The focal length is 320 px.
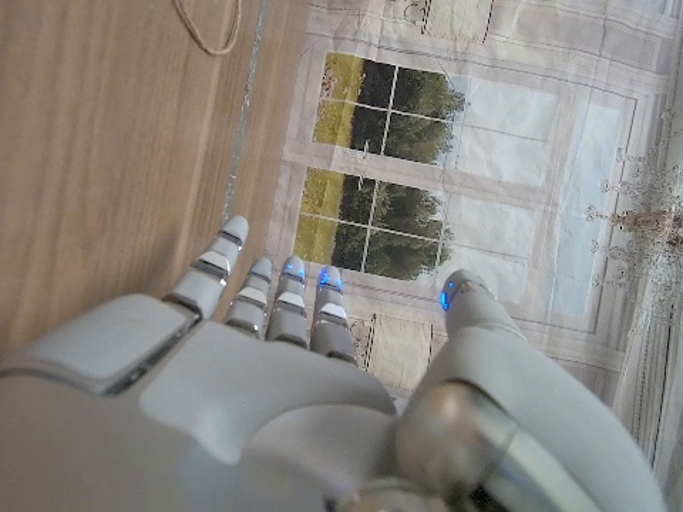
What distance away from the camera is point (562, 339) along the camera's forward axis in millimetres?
593

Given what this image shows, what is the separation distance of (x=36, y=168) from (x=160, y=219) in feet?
0.27

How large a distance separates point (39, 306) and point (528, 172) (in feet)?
2.19

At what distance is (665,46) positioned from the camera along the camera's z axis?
61.3 cm

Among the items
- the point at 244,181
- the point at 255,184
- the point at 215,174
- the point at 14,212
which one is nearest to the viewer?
the point at 14,212

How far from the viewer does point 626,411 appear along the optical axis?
0.59 meters

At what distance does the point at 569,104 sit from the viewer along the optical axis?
59.3cm

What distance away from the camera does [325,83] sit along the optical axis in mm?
565

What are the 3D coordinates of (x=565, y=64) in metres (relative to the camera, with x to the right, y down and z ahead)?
(0.387, -0.307, 0.592)

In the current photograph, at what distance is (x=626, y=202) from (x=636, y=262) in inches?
3.92

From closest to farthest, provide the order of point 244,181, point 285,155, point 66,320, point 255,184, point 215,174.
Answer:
point 66,320 → point 215,174 → point 244,181 → point 255,184 → point 285,155

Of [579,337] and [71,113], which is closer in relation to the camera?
[71,113]

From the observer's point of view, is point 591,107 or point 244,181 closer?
point 244,181

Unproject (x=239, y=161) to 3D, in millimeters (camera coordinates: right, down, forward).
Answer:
(-101, -86, 309)

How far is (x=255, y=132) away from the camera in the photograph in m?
0.35

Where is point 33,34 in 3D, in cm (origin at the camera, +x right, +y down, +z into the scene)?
(-8.8, -5.8, 8.6)

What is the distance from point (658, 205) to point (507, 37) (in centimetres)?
37.6

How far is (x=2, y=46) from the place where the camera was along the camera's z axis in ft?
0.26

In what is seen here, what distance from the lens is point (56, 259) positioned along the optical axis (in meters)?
0.11

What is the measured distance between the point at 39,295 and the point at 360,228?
0.48m

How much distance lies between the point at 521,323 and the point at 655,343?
24.3cm

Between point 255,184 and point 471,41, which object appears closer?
point 255,184

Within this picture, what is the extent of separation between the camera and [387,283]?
56.4cm
